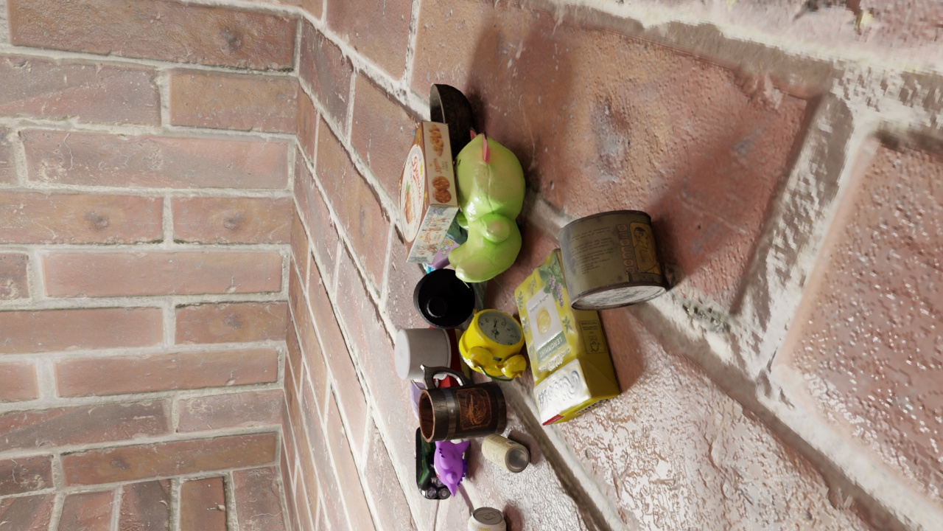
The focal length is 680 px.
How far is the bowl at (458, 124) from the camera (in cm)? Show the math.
Edges: (433, 84), (468, 142)
True span: about 10.5 cm
Span in the image = sqrt((468 - 433)^2 + (142 - 84)^2) = 68 px
Depth = focal length * true span / span in the image = 680 * 10.5 / 68 = 105.0 cm
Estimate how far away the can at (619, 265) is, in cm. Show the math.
Edges: (563, 269), (657, 250)
True span: about 9.2 cm
Span in the image = sqrt((657 - 563)^2 + (269 - 250)^2) = 96 px
Depth = focal length * true span / span in the image = 680 * 9.2 / 96 = 65.2 cm
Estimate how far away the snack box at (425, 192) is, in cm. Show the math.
Edges: (428, 121), (427, 262)
True span: about 19.6 cm
Span in the image = sqrt((428 - 427)^2 + (262 - 121)^2) = 141 px
Depth = focal length * true span / span in the image = 680 * 19.6 / 141 = 94.5 cm
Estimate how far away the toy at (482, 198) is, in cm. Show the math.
Edges: (484, 132), (473, 282)
True span: about 20.0 cm
Span in the image = sqrt((484 - 473)^2 + (282 - 132)^2) = 150 px
Depth = focal length * true span / span in the image = 680 * 20.0 / 150 = 90.7 cm
